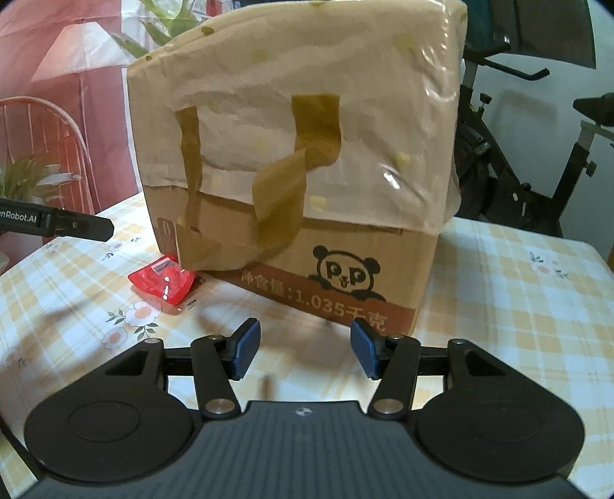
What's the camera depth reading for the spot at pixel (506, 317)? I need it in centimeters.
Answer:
The camera is 20.1 centimeters from the spot at pixel (506, 317).
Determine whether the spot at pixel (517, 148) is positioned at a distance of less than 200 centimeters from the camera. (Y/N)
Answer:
Y
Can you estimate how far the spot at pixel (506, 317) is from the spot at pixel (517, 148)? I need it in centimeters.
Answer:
Just about 128.5 centimeters.
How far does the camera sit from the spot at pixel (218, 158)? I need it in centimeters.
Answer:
It's roughly 19.2 centimeters from the lens.
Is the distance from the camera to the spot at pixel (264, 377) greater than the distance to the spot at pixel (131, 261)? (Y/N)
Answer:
N
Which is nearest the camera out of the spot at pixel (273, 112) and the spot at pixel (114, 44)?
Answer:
I'd say the spot at pixel (273, 112).
